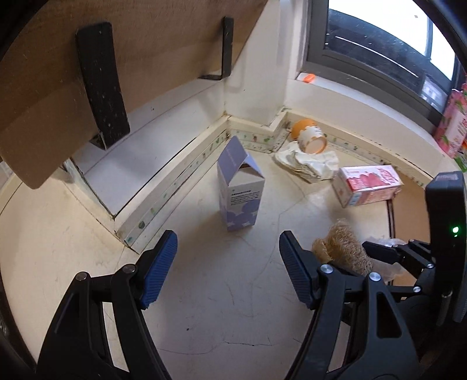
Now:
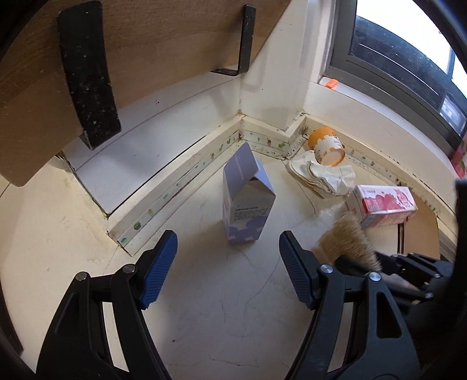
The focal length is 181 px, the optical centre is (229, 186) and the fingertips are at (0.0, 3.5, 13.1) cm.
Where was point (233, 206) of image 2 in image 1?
[229, 191]
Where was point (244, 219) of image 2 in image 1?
[240, 204]
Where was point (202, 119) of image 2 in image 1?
[192, 122]
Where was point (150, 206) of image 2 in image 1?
[151, 205]
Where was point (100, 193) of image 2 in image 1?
[106, 195]
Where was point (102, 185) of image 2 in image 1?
[107, 188]
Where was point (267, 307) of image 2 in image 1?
[272, 286]
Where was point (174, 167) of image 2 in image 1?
[171, 167]
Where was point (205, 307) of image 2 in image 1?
[214, 292]
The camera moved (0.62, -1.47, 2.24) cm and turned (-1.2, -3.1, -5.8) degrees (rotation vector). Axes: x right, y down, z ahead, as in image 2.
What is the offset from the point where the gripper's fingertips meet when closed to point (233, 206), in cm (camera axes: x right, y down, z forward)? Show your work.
Same point in image 1: (229, 191)
Lens distortion: small
With the camera's turn undone = (229, 191) rotated by (1.2, 3.1, 5.8) degrees = (238, 188)
Disparity in y = 188 - 206 = -18 px
Pixels from centre = 188 - 186 = 2 px
Depth = (focal length * move down - pixels from centre * move ahead) / disparity = (181 * (-1.47) - 2 * 2.24) / (-18) = (-266.07 - 4.48) / (-18) = -270.55 / (-18) = 15.0 cm
Right of the camera = (x - centre x) * depth / focal length = (233 - 229) * 15.0 / 181 = 0.3 cm
Down from the camera = (y - centre y) * depth / focal length = (206 - 186) * 15.0 / 181 = 1.7 cm
Offset = (right, down, depth) - fingertips = (0.3, 1.7, 15.0) - (0.0, 3.5, 13.1) = (0.3, -1.8, 1.9) cm
Between the fingers? no
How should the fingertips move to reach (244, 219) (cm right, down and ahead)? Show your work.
Same point in image 1: (240, 204)
Lens distortion: small
With the camera's turn undone = (240, 204) rotated by (1.2, 3.1, 5.8) degrees = (248, 202)
Disparity in y = 202 - 219 = -17 px
Pixels from centre = 202 - 186 = 16 px
Depth = (focal length * move down - pixels from centre * move ahead) / disparity = (181 * (-1.47) - 16 * 2.24) / (-17) = (-266.07 - 35.84) / (-17) = -301.91 / (-17) = 17.8 cm
Right of the camera = (x - centre x) * depth / focal length = (244 - 229) * 17.8 / 181 = 1.5 cm
Down from the camera = (y - centre y) * depth / focal length = (219 - 186) * 17.8 / 181 = 3.2 cm
Offset = (right, down, depth) - fingertips = (1.5, 3.2, 17.8) - (0.0, 3.5, 13.1) = (1.5, -0.3, 4.7) cm
Between the fingers? no
